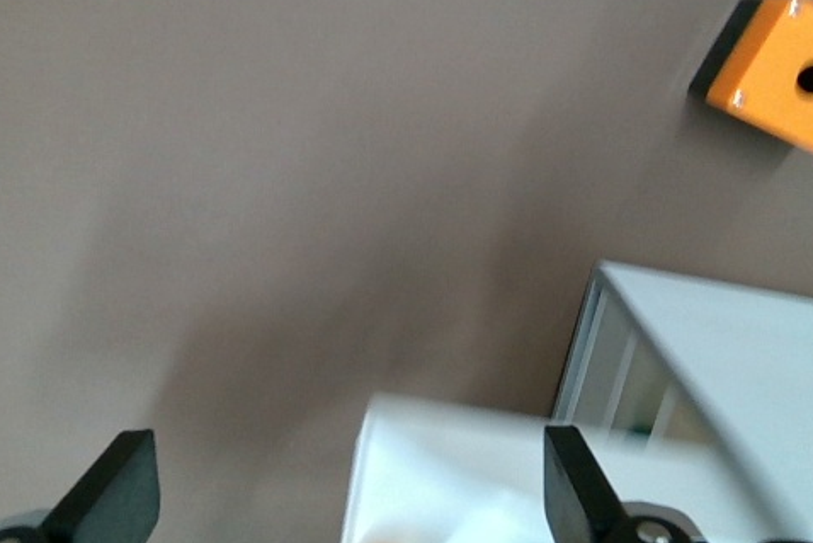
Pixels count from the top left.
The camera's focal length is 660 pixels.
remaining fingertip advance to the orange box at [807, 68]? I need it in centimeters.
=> Around 24.1 centimeters forward.
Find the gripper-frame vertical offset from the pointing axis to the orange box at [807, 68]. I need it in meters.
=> Move 0.110 meters up.
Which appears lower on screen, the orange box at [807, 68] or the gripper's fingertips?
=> The gripper's fingertips are lower in the picture.
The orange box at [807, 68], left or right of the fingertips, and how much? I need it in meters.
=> Roughly 0.262 meters to the right.
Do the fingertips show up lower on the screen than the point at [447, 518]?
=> No.
